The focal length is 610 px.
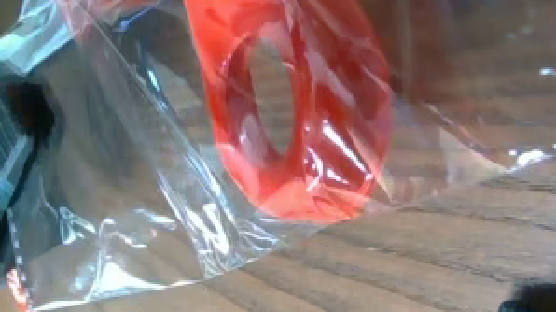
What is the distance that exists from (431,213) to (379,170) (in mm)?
11

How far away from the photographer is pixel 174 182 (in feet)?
0.60

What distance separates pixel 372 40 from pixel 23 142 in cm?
7.9

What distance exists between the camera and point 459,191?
10.1 cm

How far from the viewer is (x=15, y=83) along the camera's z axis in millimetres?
133

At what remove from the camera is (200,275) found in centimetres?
18.9

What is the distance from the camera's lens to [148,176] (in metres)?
0.20

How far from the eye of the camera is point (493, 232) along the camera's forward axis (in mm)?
98

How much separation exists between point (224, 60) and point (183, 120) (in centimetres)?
6.4

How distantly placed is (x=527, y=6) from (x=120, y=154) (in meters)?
0.16

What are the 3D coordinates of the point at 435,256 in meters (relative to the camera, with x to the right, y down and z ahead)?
(0.027, 0.017, 0.110)

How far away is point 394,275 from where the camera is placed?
12.0 centimetres

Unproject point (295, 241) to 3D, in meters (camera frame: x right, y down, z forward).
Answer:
(0.004, 0.020, 0.144)

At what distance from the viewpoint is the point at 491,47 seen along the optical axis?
90 mm

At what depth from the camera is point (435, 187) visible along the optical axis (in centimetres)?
10.5

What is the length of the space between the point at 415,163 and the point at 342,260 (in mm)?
34

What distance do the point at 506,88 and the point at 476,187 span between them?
0.055 feet

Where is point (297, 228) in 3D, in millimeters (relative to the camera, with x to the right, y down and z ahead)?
(4, 16, 140)
